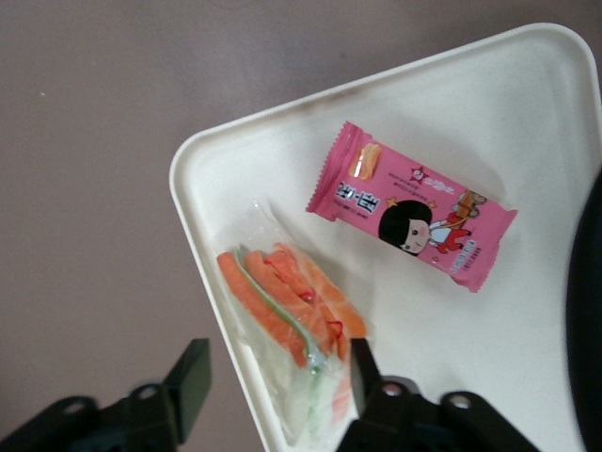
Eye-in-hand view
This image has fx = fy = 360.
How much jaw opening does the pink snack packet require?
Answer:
about 4.7 centimeters
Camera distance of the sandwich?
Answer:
about 23.1 centimeters
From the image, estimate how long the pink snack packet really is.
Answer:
about 11.3 centimeters
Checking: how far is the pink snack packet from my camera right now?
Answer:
about 20.6 centimeters
